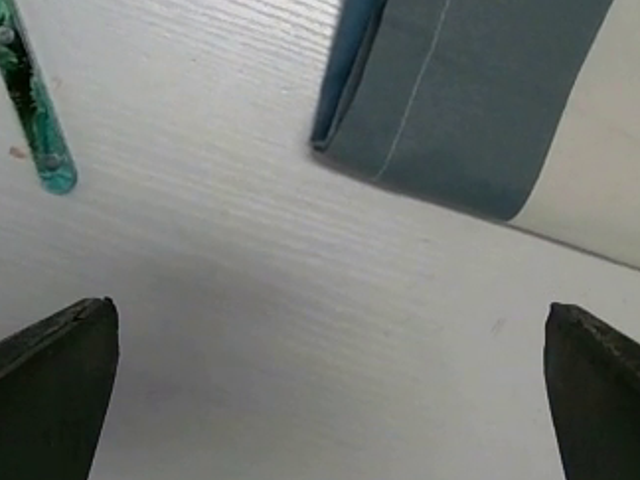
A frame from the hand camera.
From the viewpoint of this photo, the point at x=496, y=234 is 31.9 centimeters away.
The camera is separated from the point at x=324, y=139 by 29.4 centimeters.
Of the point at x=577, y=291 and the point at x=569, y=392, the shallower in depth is the point at x=569, y=392.
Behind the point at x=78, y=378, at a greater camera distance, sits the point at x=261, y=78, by 16.2 centimeters.
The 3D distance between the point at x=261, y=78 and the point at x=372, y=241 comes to 7.8 centimeters.
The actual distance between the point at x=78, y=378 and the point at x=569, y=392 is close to 8.3 centimeters.
